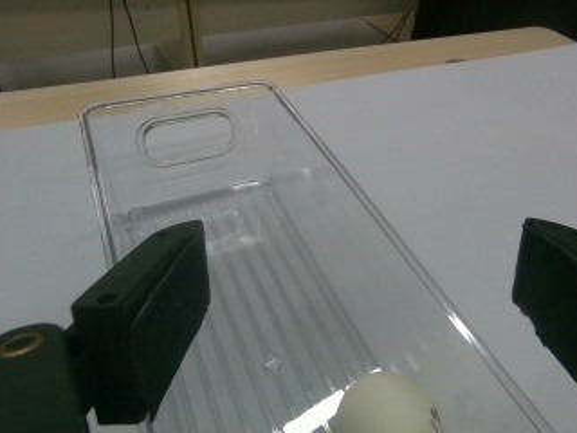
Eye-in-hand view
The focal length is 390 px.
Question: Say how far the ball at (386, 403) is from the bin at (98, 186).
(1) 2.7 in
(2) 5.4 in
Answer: 2

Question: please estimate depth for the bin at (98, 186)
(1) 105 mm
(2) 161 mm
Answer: 2

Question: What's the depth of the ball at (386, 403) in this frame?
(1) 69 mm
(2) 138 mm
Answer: 2

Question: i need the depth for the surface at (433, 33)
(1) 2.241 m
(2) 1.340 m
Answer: 2

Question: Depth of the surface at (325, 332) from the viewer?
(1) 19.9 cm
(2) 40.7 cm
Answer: 1

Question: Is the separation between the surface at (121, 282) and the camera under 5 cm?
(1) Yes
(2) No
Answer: 2

